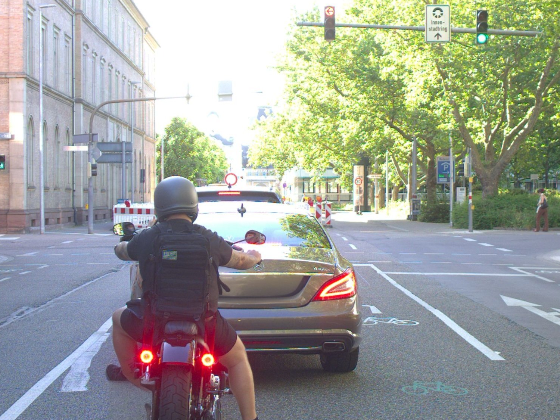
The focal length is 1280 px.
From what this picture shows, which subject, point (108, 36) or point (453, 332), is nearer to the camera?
point (453, 332)

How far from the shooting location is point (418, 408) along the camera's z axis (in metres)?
9.20

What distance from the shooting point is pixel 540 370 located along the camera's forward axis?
11.2 m

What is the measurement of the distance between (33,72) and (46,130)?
11.6 ft

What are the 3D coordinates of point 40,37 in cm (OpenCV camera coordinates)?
(-948, -679, 5047)

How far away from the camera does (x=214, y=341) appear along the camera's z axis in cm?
725

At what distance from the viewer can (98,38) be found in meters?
62.8

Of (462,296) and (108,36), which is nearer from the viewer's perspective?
(462,296)

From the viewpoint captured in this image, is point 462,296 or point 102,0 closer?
point 462,296

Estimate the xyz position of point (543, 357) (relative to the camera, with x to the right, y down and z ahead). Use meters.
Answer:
(2.51, 1.39, 12.20)

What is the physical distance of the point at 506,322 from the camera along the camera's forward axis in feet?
50.8

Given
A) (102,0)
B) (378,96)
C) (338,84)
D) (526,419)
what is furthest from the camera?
(338,84)

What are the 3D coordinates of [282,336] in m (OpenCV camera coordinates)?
(0.02, 0.94, 9.55)

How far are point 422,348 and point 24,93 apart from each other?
3772cm

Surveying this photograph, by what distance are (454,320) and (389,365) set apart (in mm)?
4247

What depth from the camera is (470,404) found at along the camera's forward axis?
368 inches

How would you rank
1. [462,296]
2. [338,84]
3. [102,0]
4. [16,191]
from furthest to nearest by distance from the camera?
[338,84] → [102,0] → [16,191] → [462,296]

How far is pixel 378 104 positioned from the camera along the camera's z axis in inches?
2957

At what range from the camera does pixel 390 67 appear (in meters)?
69.3

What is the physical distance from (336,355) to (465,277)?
13952 millimetres

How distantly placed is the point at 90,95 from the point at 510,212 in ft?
67.4

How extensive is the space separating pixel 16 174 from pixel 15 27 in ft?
18.1

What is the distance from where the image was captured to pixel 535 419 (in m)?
8.76
